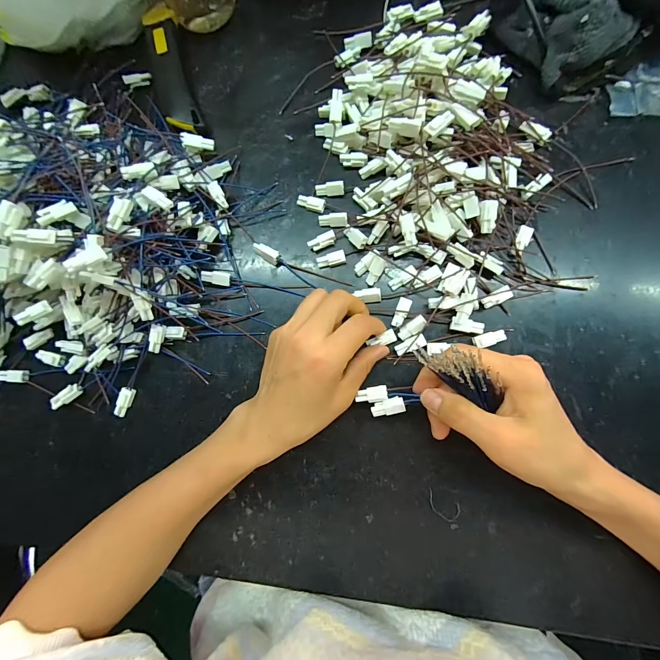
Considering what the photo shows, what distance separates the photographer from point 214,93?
0.320 metres

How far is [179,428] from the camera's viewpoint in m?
0.286

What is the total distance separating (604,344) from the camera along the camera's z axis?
26.4 cm

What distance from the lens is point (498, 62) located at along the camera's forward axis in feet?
0.924

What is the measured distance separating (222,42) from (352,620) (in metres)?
0.526

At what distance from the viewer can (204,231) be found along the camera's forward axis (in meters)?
0.285

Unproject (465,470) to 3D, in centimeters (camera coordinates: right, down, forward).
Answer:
(10.7, 11.1, 26.0)

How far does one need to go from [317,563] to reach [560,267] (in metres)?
0.313

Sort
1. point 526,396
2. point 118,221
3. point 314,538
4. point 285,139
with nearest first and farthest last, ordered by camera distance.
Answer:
point 526,396
point 118,221
point 314,538
point 285,139

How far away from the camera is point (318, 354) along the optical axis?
0.215 metres

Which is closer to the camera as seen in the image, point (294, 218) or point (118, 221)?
point (118, 221)

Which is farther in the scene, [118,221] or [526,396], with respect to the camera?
[118,221]

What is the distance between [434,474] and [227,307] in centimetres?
22.3

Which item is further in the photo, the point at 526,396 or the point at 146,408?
the point at 146,408

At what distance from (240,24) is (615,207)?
39.6 cm

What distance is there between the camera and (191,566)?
10.67 inches

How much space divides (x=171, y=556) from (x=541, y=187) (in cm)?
42.3

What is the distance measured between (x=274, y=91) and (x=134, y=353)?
280 millimetres

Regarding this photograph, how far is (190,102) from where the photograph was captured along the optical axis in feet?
1.016

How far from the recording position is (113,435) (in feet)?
0.961

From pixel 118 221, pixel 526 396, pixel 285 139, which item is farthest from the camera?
pixel 285 139

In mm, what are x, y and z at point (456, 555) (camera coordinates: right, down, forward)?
(98, 175, 257)

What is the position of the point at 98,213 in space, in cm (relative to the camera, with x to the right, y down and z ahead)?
(-16.8, -8.4, 23.6)
